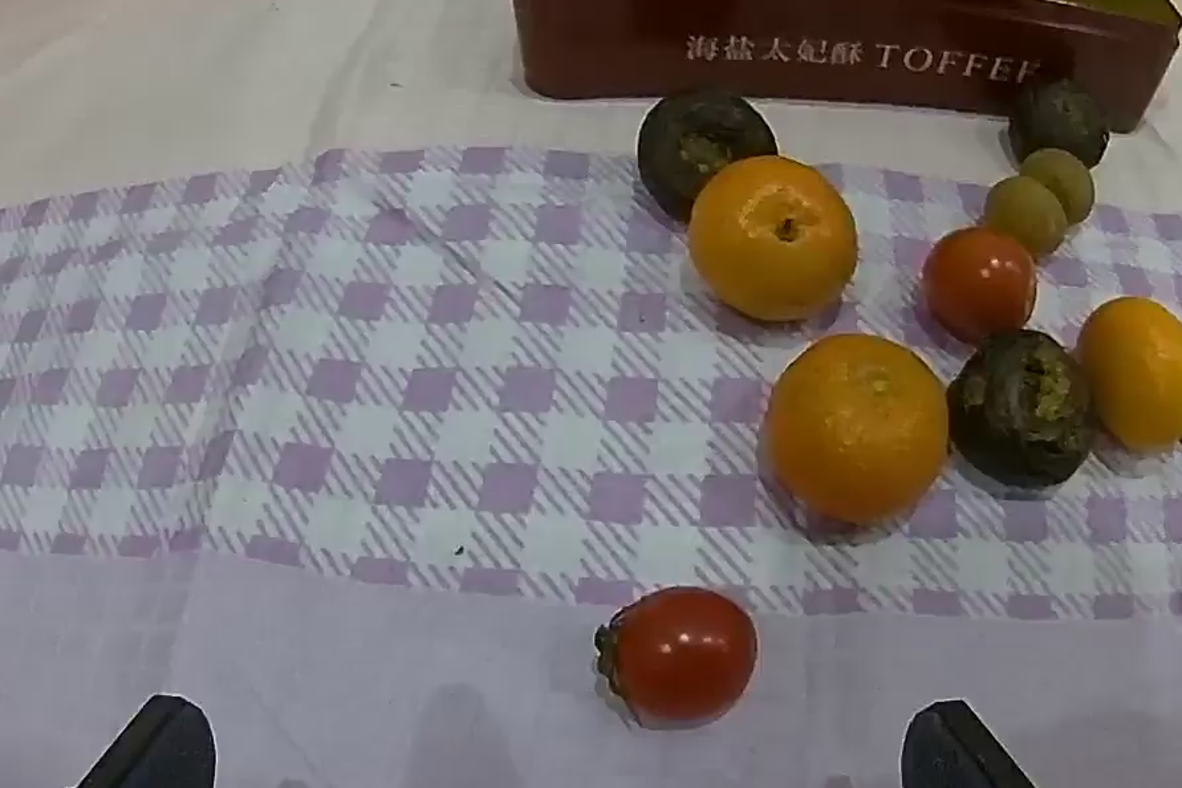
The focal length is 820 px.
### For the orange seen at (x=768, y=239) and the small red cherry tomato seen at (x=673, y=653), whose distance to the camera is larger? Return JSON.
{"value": "orange"}

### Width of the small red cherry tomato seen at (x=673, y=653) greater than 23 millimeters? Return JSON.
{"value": true}

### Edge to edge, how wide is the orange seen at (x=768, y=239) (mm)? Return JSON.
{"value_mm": 48}

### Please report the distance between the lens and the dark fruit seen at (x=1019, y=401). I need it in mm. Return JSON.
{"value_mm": 197}

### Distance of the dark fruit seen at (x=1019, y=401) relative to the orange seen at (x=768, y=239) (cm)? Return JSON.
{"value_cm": 8.2}

